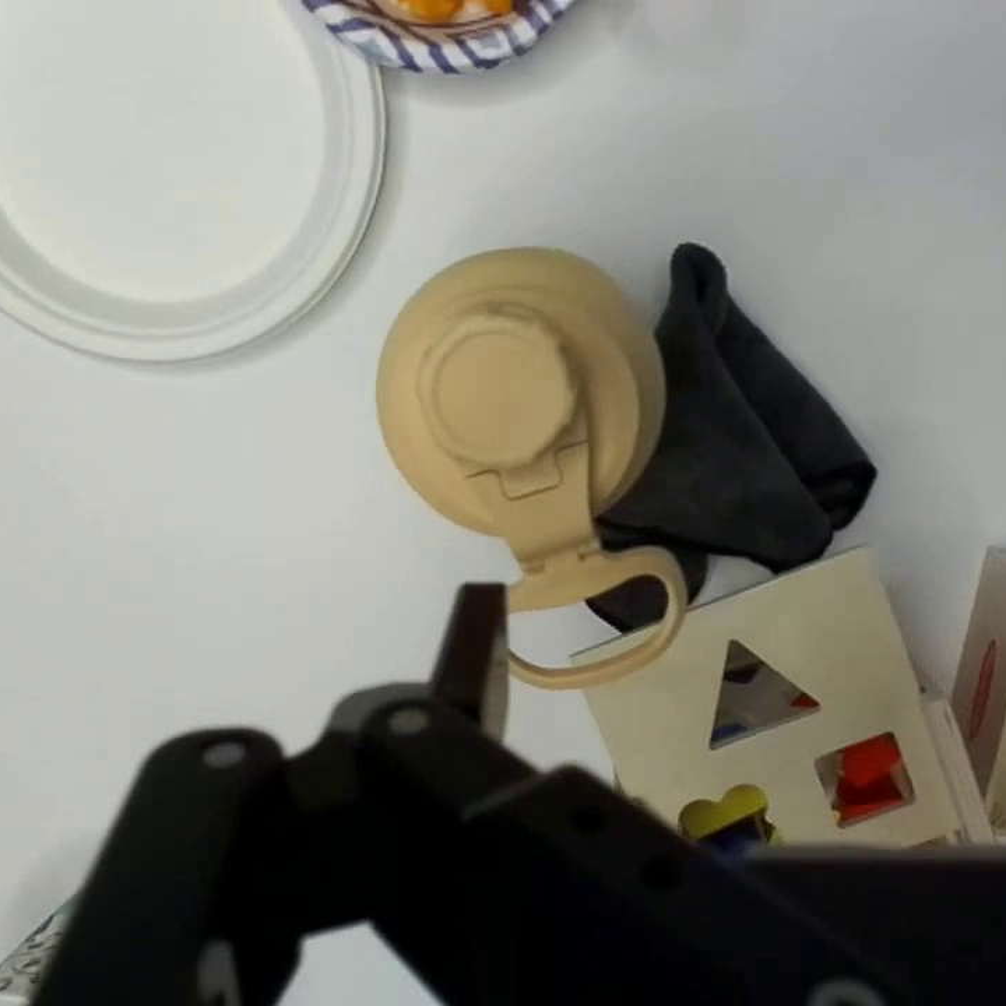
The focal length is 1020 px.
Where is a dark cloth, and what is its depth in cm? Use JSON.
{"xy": [753, 484], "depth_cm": 47.1}
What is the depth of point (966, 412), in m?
0.511
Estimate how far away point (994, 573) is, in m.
0.520
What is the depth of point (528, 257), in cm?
29.0
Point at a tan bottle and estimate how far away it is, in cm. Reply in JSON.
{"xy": [517, 365], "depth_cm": 24.7}
